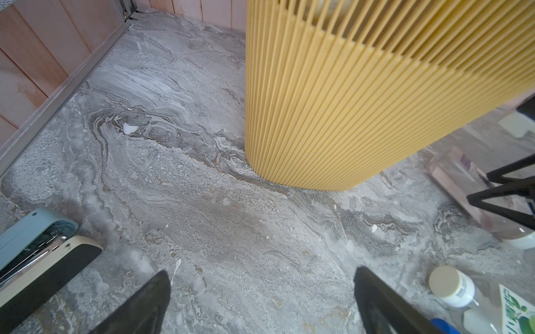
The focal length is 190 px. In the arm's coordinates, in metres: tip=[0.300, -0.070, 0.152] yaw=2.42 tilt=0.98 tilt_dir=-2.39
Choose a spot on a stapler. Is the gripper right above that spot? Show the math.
Stapler: at (43, 254)
Spot straight below the gripper: (241, 282)
Offset right in the image ≈ -0.192 m
Offset up in the image ≈ 0.023 m
Image right, in the arm's axes = (cos(yaw), sin(yaw)) = (cos(2.42), sin(2.42)) = (-0.751, 0.661)
Image up, in the arm's axes = (-sin(yaw), cos(yaw)) = (-0.661, -0.751)
Move = offset right × image right + offset up × image up = -0.192 × (-0.751, 0.661) + 0.023 × (-0.661, -0.751) = (0.129, -0.144) m
New position = tip + move = (0.300, -0.070) + (0.129, -0.144) = (0.429, -0.214) m
Length of the move = √(0.129² + (-0.144)²) = 0.193 m
Lined up (within 0.02 m)? 0.193 ≥ 0.02, so no
